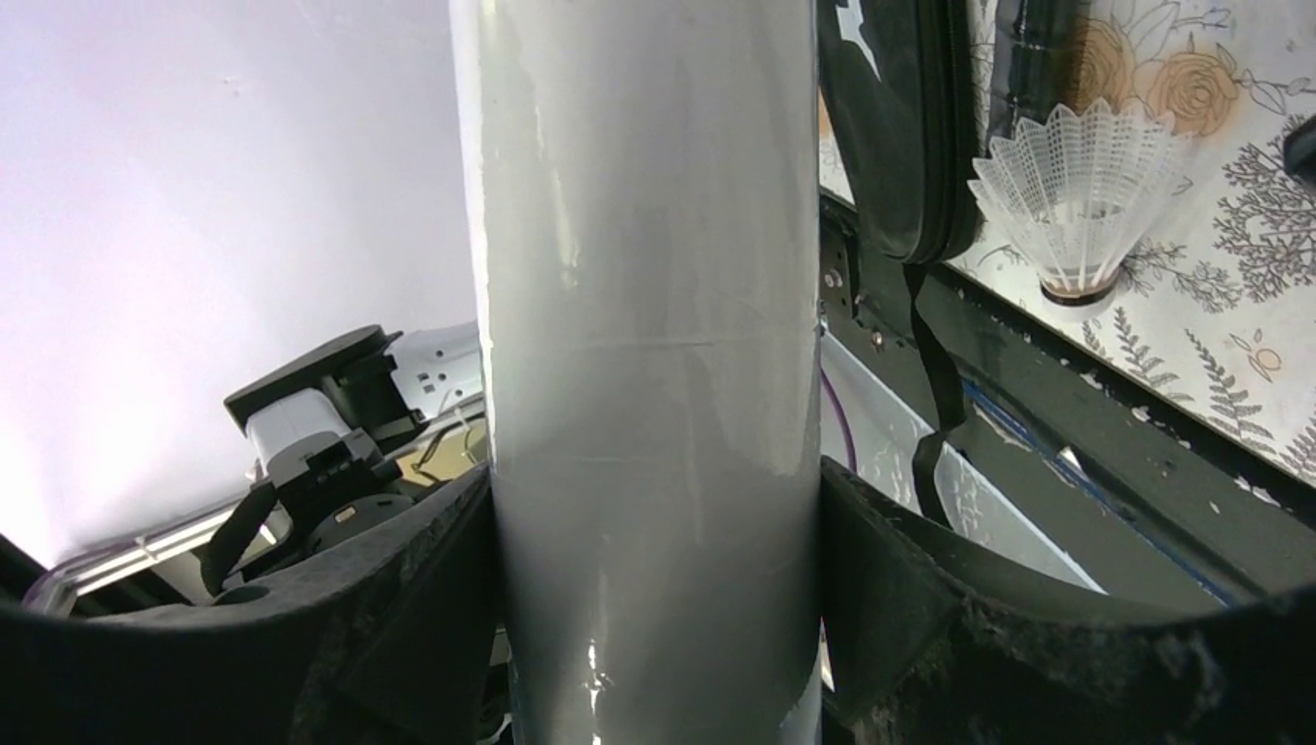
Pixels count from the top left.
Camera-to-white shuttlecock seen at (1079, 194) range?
Approx. 25.3 cm.
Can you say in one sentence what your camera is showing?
My dark gripper fingers are on either side of a shiny grey cylindrical object, with a shuttlecock and a black case off to the right.
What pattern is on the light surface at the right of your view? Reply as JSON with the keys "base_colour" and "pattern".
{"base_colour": "white", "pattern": "flowers and leafy sprigs"}
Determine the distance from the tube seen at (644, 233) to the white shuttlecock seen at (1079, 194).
Approx. 23.4 cm.
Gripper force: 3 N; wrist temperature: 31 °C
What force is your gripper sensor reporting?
3 N
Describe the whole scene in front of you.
A glossy grey cylinder fills the middle of the view, between two dark, worn gripper fingers. To the right, a white shuttlecock and a black zipped case rest on a floral-patterned surface with a dark, chipped edge. To the left there is black and white equipment against a pale background.
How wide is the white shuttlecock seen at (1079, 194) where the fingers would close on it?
Approx. 5.8 cm.
